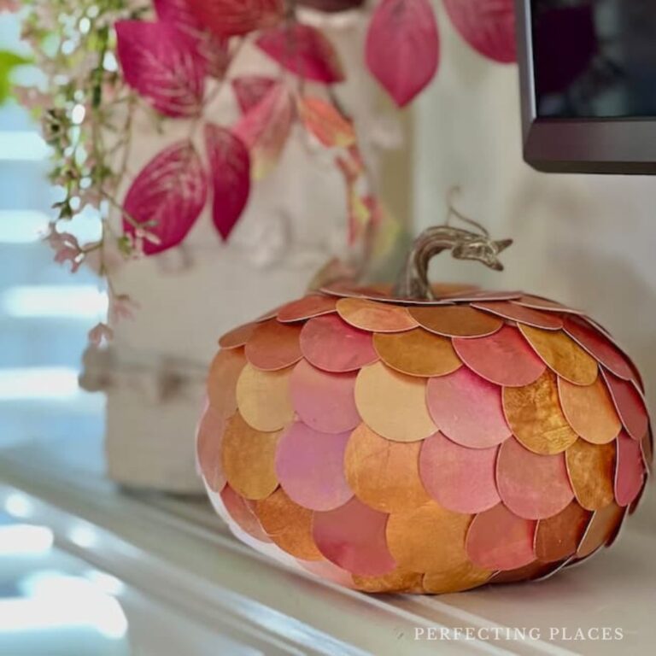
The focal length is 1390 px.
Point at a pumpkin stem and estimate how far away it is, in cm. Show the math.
Pixel: (450, 243)
Opposite edges: (396, 284), (485, 229)
Size in the image = sqrt((485 - 396)^2 + (284 - 229)^2) = 105 px
Physical size: about 5.1 cm
Distance from the camera = focal length * physical size / size in the image = 1390 * 5.1 / 105 = 67.5 cm
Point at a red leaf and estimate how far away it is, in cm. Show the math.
Pixel: (227, 177)
Opposite edges: (224, 128), (229, 236)
Size in the image = sqrt((229 - 224)^2 + (236 - 128)^2) = 108 px
Physical size: about 5.9 cm
Distance from the camera = focal length * physical size / size in the image = 1390 * 5.9 / 108 = 75.9 cm
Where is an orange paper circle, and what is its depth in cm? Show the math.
Pixel: (456, 320)
Opposite edges: (410, 313), (501, 325)
Size in the image = sqrt((501 - 410)^2 + (325 - 313)^2) = 92 px
Physical size: about 4.1 cm
Distance from the camera = focal length * physical size / size in the image = 1390 * 4.1 / 92 = 61.9 cm
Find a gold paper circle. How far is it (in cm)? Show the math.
Pixel: (383, 471)
Opposite edges: (350, 436), (417, 506)
Size in the image = sqrt((417 - 350)^2 + (506 - 436)^2) = 97 px
Physical size: about 4.1 cm
Distance from the camera = focal length * physical size / size in the image = 1390 * 4.1 / 97 = 58.8 cm
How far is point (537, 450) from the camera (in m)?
0.600
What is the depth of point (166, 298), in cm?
82.8
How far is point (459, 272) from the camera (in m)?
0.912
